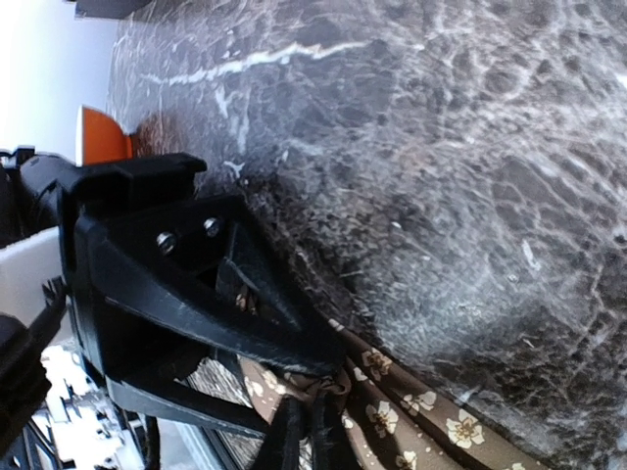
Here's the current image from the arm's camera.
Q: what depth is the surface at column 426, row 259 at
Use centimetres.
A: 7.8 cm
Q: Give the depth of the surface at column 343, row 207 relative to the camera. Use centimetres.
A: 9.8 cm
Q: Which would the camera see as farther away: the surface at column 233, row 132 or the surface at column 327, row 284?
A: the surface at column 233, row 132
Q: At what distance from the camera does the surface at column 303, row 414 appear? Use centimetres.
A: 8.2 cm
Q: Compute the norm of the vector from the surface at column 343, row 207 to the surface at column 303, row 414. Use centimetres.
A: 6.0 cm
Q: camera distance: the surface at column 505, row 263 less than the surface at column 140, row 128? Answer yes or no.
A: yes
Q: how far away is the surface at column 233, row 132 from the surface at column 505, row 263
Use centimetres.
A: 12.0 cm
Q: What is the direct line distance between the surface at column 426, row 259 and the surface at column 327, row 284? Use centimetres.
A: 3.7 cm
